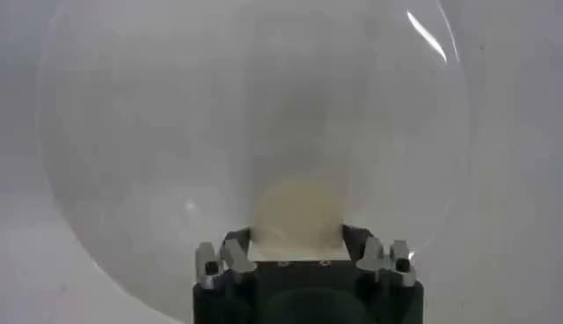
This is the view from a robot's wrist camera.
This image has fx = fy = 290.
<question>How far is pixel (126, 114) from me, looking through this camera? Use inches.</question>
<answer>Roughly 7.6 in from the viewpoint.</answer>
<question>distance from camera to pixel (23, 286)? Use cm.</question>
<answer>Looks like 20.2 cm.</answer>
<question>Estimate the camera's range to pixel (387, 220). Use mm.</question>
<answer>248 mm, roughly.</answer>
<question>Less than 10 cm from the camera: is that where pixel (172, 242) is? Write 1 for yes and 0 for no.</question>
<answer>0</answer>
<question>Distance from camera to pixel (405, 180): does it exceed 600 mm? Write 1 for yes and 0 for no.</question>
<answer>0</answer>
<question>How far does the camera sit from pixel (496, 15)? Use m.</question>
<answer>About 0.247 m.</answer>
